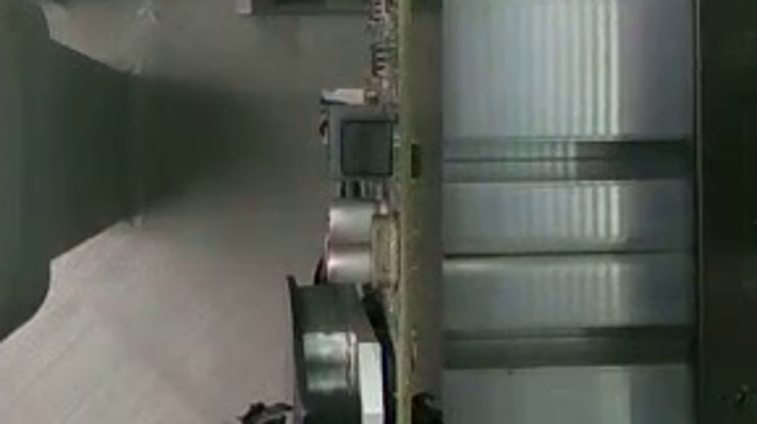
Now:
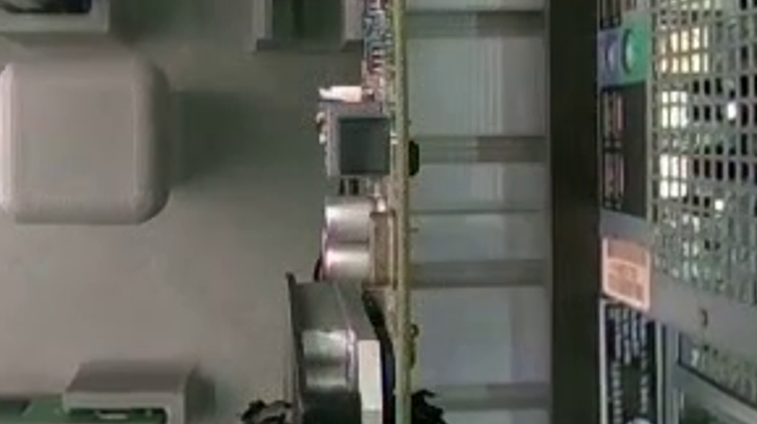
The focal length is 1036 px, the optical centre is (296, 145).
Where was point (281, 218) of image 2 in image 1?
[289, 265]
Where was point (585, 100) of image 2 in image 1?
[753, 89]
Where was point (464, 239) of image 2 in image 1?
[562, 295]
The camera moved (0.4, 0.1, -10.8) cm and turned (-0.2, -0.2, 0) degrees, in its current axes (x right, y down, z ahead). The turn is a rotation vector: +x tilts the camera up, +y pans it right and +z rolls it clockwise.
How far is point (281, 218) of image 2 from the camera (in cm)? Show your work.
Same point in image 1: (289, 265)
Lens distortion: small
Corrected for the turn = (289, 265) rotated by (0.2, 0.2, 0) degrees = (293, 261)
Parallax in y = 261 - 218 = 43 px
Pixels from centre = 261 - 145 = 116 px
Depth = (focal length * move down - pixels from centre * move ahead) / parallax = (1036 * 0.1 - 116 * (-10.8)) / 43 = (103.6 - (-1252.8)) / 43 = 1356.4 / 43 = 31.5 cm
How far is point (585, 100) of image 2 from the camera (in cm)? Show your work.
Same point in image 1: (753, 89)
Lens distortion: small
Corrected for the turn = (753, 89) rotated by (0.2, 0.2, 0) degrees = (757, 85)
Parallax in x = 757 - 585 = 172 px
Pixels from centre = 757 - 296 = 461 px
Depth = (focal length * move right - pixels from centre * move ahead) / parallax = (1036 * 0.4 - 461 * (-10.8)) / 172 = (414.4 - (-4978.8)) / 172 = 5393.2 / 172 = 31.4 cm
